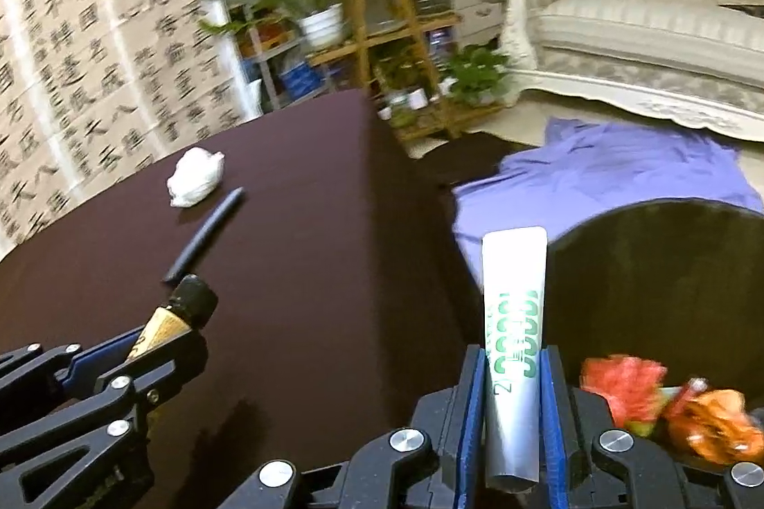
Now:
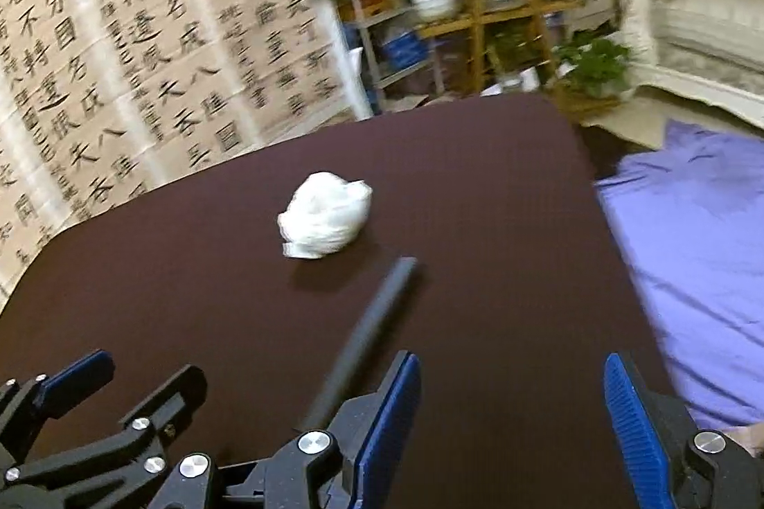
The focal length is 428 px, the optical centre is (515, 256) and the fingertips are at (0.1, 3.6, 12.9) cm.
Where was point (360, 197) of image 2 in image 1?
[217, 160]
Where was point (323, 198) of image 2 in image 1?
[195, 164]
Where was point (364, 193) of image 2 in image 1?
[220, 158]
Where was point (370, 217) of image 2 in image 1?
[227, 178]
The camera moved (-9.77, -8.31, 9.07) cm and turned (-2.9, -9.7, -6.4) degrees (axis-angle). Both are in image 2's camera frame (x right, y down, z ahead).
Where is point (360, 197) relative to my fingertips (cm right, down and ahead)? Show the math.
Match in image 1: (217, 160)
Lens distortion: too large to triangulate
Depth ≈ 22.0 cm
Right of the camera ≈ -8.4 cm
Down from the camera ≈ -3.2 cm
Offset = (right, down, depth) − fingertips = (-8.4, -3.2, 22.0) − (0.1, 3.6, 12.9) = (-8.5, -6.8, 9.1) cm
Between the fingers? no
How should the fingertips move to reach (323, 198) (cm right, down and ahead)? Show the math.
Match in image 1: (195, 164)
Lens distortion: too large to triangulate
Depth ≈ 20.8 cm
Right of the camera ≈ -10.1 cm
Down from the camera ≈ -3.1 cm
Offset = (right, down, depth) − fingertips = (-10.1, -3.1, 20.8) − (0.1, 3.6, 12.9) = (-10.2, -6.7, 7.9) cm
Between the fingers? no
